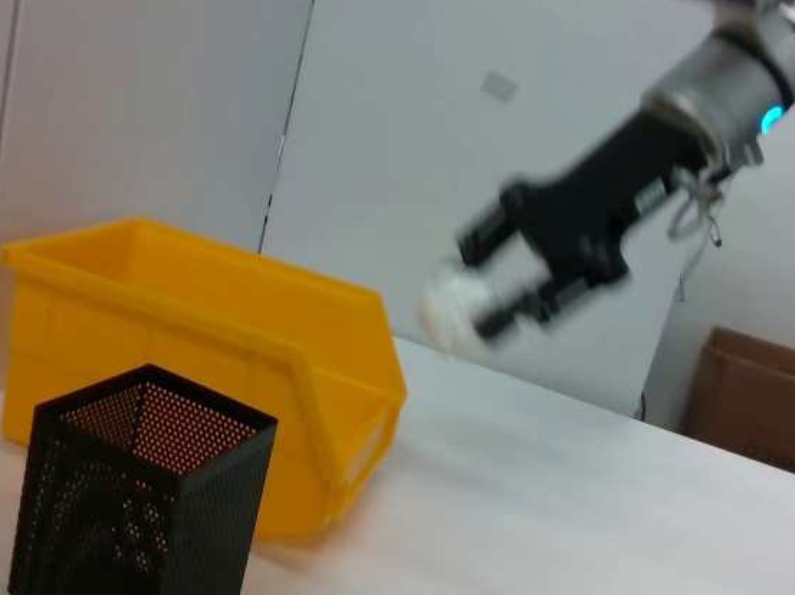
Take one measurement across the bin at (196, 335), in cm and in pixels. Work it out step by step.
True span ~ 24.0 cm
Opposite edges: (10, 318), (392, 439)
Span in pixels = sqrt((392 - 10)**2 + (439 - 318)**2) = 401 px
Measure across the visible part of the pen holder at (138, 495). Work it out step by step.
True span ~ 9.5 cm
Opposite edges: (24, 471), (259, 506)
Span in pixels = sqrt((259 - 24)**2 + (506 - 471)**2) = 238 px
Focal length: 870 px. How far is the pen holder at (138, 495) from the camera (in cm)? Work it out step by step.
Distance from the camera = focal length * true span / span in pixels = 870 * 9.5 / 238 = 34.7 cm
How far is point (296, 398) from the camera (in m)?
0.44
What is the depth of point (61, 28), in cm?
52.8
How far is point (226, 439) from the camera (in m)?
0.38
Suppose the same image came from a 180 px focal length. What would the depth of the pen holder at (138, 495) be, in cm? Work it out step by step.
Distance from the camera = focal length * true span / span in pixels = 180 * 9.5 / 238 = 7.2 cm
